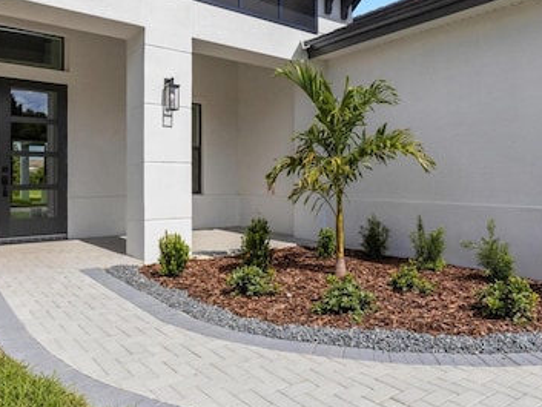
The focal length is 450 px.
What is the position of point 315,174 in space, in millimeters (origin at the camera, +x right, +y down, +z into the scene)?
(640, -420, 6254)

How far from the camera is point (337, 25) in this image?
1107 centimetres

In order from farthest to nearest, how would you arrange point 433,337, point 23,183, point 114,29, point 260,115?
point 260,115, point 23,183, point 114,29, point 433,337

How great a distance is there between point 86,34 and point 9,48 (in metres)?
1.62

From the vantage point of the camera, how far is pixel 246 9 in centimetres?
942

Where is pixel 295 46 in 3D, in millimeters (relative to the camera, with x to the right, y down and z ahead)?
(589, -3635, 10149)

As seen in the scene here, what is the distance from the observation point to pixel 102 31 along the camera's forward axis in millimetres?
8171

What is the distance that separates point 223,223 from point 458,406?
10423mm

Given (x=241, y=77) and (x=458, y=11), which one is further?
(x=241, y=77)

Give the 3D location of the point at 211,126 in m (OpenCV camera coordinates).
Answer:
(-1.67, -2.21, 12.82)

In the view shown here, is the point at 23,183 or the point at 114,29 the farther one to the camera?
the point at 23,183

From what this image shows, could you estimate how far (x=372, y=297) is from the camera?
5.33 meters

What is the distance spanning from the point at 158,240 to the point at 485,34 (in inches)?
257

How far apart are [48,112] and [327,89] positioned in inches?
275

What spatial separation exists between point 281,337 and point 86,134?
26.7ft

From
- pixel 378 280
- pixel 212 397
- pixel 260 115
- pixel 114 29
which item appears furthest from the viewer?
pixel 260 115

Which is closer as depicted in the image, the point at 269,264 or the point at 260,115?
the point at 269,264

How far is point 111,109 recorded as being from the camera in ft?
36.3

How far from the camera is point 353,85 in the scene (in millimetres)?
9763

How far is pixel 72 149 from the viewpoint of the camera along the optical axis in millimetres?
10603

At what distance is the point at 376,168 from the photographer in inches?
359

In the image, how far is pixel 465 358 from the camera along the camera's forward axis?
402cm

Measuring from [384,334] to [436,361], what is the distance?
64 cm
